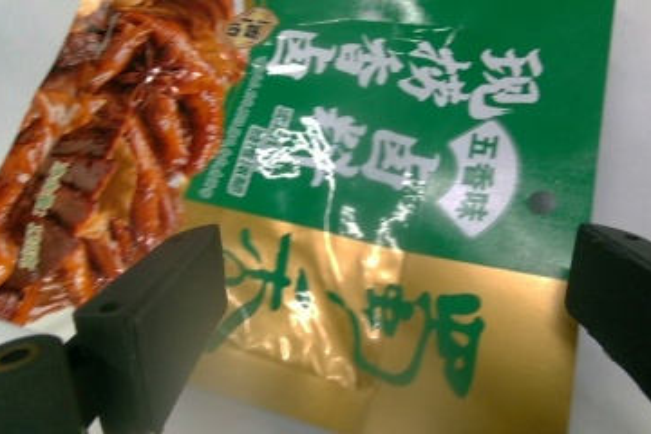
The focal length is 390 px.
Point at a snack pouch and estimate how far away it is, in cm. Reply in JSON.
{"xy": [393, 188], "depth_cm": 13.3}
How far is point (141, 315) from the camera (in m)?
0.06
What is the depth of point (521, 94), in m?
0.14
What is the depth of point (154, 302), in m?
0.07
